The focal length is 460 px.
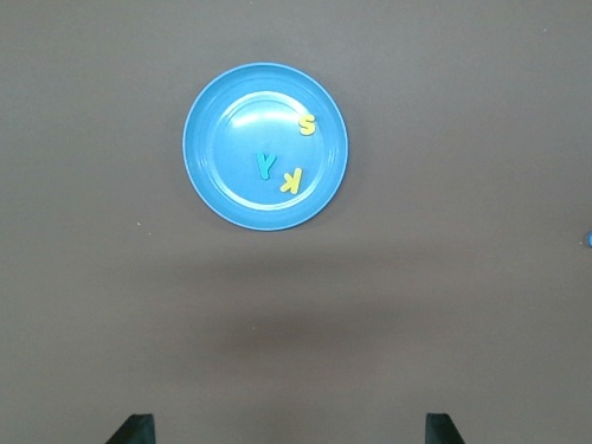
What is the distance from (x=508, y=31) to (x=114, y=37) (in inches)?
18.67

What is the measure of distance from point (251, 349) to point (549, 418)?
1.474 ft

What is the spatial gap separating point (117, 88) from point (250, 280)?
28.7 cm

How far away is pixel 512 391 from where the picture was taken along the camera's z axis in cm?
63.0

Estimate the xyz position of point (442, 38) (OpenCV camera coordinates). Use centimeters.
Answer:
(17.8, -22.2, 56.0)

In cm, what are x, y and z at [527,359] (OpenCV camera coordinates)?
(32.9, 19.5, 62.2)

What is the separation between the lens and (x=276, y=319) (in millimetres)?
618

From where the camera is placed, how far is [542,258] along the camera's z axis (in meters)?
0.60

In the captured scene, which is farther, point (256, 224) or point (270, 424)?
point (270, 424)

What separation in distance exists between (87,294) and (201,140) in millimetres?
259

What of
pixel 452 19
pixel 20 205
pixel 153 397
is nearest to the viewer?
pixel 452 19

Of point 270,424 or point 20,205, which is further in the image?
point 270,424

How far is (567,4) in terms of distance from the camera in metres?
0.55

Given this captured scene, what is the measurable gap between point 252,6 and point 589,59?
0.42 m

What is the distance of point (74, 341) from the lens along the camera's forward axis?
629mm

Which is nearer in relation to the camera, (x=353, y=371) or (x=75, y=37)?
(x=75, y=37)

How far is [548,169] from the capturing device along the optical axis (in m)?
0.58

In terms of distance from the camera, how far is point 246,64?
0.57 m

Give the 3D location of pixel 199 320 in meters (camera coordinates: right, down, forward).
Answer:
(-0.130, 0.134, 0.621)

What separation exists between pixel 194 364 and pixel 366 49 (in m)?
0.47

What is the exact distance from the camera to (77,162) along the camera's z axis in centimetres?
59.2

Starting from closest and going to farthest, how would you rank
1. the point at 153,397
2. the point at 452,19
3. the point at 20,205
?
the point at 452,19 → the point at 20,205 → the point at 153,397

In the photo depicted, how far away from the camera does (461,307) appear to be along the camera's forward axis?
612mm
